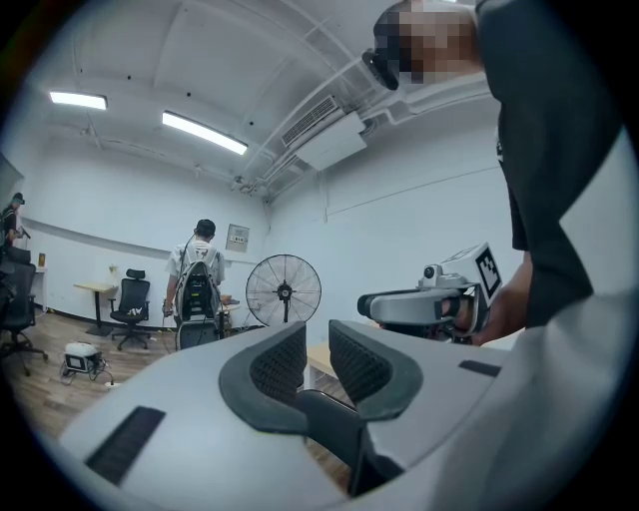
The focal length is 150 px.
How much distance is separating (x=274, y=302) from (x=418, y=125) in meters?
2.880

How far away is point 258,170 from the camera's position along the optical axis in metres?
2.839

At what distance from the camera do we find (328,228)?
2.302 m

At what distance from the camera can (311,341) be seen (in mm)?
2158

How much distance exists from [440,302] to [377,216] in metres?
1.822

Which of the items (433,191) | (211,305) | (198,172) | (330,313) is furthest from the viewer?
(198,172)

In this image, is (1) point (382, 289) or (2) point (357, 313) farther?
(2) point (357, 313)

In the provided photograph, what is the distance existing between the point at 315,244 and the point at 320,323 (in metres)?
1.253

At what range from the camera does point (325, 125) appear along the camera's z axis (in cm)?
156.3

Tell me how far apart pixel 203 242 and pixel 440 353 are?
5.083ft

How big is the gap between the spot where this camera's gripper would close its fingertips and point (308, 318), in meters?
1.628

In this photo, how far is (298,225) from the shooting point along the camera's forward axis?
2864 mm

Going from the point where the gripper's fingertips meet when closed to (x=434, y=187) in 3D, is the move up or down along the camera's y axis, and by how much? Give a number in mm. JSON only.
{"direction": "up", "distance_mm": 743}

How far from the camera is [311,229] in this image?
258.9 centimetres

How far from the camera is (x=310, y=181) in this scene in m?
2.829

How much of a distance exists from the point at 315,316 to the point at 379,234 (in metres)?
1.522

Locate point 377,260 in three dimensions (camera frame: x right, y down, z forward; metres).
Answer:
(0.697, 0.111, 1.668)

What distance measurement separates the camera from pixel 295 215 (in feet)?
9.820

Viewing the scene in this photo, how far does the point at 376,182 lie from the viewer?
182.1 cm

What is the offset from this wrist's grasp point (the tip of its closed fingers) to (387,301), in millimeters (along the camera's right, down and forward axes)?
(56, -8, 15)

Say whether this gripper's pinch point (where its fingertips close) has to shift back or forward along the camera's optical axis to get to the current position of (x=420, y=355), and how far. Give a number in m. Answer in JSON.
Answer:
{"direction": "back", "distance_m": 0.049}

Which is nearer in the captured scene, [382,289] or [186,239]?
[382,289]

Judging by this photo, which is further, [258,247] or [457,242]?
[258,247]

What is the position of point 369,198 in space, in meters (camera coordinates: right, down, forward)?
(0.691, -0.706, 1.870)

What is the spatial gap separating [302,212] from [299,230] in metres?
0.359

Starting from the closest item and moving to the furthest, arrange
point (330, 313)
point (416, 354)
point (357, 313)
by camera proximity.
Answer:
point (416, 354) → point (357, 313) → point (330, 313)

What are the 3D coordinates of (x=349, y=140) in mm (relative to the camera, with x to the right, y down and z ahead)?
(429, -1478, 1711)
